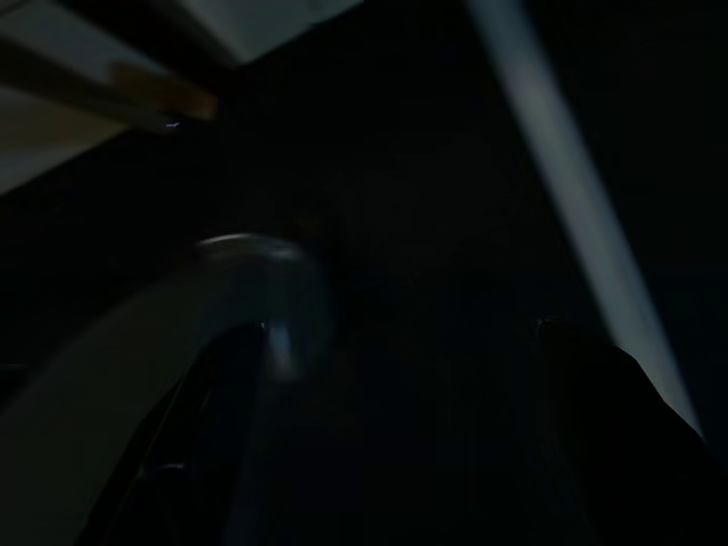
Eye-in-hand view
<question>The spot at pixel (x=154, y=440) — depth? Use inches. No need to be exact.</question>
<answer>3 inches.</answer>
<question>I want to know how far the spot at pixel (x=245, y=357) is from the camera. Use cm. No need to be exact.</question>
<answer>9 centimetres.</answer>
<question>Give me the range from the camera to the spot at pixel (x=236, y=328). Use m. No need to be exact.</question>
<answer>0.11 metres.</answer>
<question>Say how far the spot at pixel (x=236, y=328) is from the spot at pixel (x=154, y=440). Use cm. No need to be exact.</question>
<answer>4 centimetres.</answer>
